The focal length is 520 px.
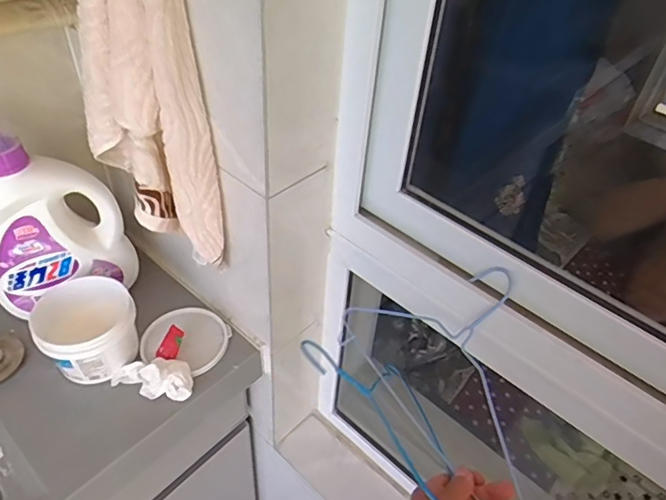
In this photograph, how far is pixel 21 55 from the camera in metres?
0.74

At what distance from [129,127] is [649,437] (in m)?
0.62

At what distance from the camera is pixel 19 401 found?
708 mm

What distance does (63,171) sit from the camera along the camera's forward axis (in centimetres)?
71.6

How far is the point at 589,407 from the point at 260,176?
0.43 metres

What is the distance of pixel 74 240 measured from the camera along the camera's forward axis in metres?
0.74

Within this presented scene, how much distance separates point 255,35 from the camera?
471 mm

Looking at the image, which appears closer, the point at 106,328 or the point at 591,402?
the point at 591,402

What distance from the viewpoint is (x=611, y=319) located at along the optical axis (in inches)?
20.24

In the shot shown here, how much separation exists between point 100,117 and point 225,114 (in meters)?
0.13

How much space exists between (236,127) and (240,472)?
41.85 inches

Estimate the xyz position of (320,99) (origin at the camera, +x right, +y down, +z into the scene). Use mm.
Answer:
(-14, -171, 593)

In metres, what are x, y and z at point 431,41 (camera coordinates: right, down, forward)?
(0.099, -0.208, 0.519)

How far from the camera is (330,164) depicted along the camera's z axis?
0.65 m

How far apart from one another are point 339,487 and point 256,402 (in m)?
0.21

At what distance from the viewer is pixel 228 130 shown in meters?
0.57

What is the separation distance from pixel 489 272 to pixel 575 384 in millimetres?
149

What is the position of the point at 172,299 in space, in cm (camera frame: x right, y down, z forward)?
(-26.9, 8.3, 87.5)

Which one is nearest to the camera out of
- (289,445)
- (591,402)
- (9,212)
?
(591,402)

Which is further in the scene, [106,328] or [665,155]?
[665,155]

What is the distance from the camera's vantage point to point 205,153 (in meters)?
0.60

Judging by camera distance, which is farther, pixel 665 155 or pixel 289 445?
pixel 665 155

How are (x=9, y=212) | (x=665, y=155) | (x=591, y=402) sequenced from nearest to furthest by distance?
(x=591, y=402) → (x=9, y=212) → (x=665, y=155)
